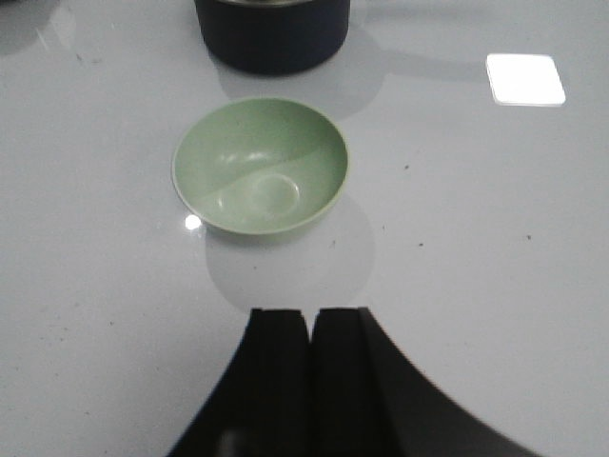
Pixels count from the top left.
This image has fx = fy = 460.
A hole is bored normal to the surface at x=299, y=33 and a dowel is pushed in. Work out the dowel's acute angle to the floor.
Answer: about 1 degree
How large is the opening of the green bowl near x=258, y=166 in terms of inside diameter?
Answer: about 12 centimeters
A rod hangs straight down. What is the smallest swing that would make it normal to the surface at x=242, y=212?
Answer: about 17 degrees
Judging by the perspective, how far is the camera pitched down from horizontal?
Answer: about 57 degrees
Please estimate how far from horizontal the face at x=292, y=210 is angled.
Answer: about 16 degrees
